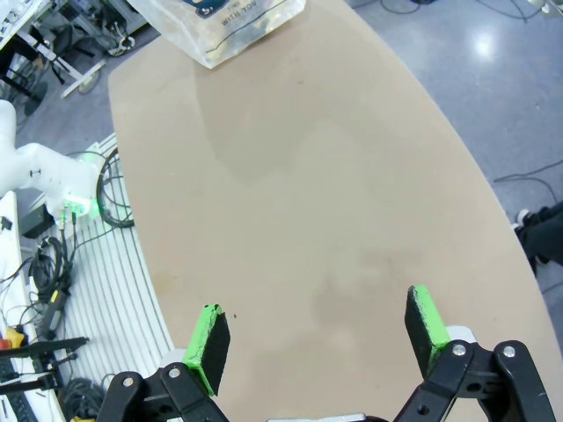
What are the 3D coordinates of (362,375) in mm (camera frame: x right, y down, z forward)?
(120, 236, 425)

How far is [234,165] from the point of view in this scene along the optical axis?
1.809 ft

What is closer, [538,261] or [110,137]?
[110,137]

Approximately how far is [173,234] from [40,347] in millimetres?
449

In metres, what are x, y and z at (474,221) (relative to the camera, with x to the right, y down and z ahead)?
(0.297, 0.007, 0.431)

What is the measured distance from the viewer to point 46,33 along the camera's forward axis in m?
2.181

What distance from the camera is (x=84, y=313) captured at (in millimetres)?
745

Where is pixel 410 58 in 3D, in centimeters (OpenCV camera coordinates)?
(69.2, -85.9, 148.0)

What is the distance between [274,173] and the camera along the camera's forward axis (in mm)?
530

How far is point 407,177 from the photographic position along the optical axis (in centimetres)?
47.3

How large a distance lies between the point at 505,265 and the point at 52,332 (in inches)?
44.41

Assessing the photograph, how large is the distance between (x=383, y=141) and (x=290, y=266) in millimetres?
253

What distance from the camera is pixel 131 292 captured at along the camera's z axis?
0.720m

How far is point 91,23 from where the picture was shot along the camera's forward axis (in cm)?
181.5

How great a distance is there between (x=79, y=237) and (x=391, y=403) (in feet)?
2.884

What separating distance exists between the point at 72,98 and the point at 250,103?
2515 mm

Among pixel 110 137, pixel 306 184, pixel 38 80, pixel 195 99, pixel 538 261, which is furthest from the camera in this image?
pixel 38 80

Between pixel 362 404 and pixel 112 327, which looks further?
pixel 112 327

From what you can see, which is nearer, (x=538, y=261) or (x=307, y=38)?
(x=307, y=38)

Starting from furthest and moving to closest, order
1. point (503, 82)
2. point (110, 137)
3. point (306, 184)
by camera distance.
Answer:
point (503, 82) → point (110, 137) → point (306, 184)

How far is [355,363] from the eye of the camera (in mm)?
432

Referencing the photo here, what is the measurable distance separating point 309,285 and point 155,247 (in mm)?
290

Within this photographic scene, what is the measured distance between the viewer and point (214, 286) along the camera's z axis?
20.15 inches
